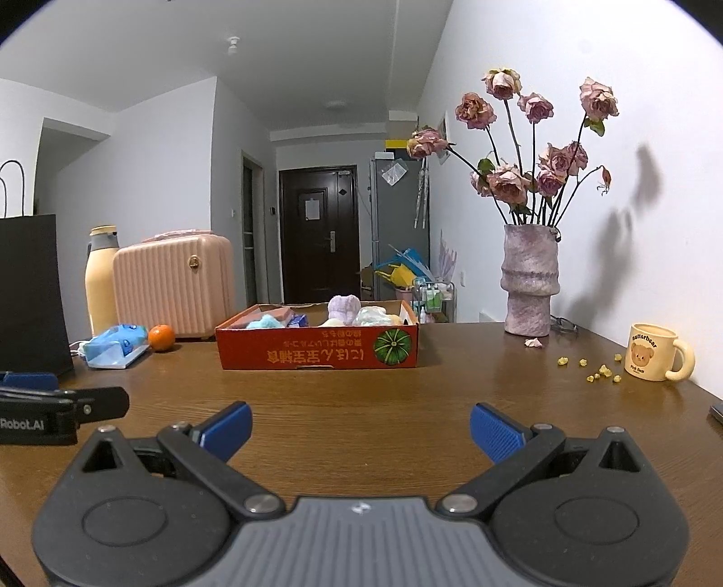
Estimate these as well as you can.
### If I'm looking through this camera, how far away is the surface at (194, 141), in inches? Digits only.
99.3

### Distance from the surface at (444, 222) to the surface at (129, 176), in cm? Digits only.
310.2

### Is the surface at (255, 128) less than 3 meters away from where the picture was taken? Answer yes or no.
No.

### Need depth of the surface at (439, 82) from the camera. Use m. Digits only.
2.070

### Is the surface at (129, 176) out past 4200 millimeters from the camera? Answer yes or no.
No.

